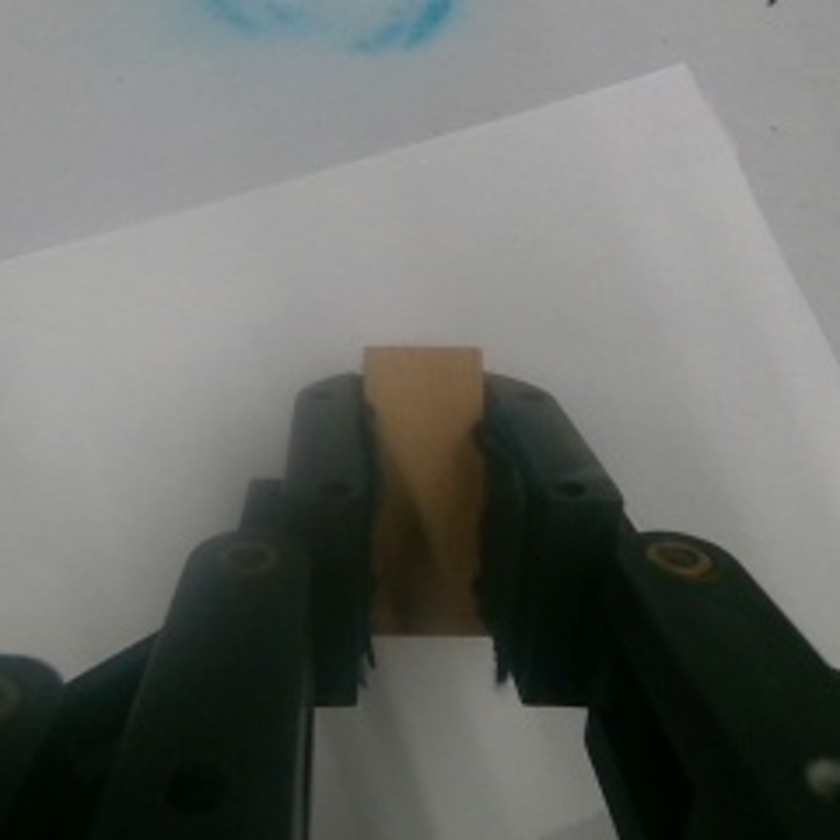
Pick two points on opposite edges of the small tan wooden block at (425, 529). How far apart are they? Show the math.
True size ≈ 3.5 cm
Edges: (425, 348), (425, 635)
Apparent size = 635 − 348 = 287 px
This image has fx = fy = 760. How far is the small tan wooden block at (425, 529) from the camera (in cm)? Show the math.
Distance from the camera = focal length × true size / apparent size = 760 × 3.5 / 287 = 9.3 cm
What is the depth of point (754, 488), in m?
0.119
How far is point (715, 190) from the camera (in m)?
0.129
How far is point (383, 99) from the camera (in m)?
0.128
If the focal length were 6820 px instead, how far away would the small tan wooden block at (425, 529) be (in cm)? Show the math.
Distance from the camera = focal length × true size / apparent size = 6820 × 3.5 / 287 = 83.2 cm
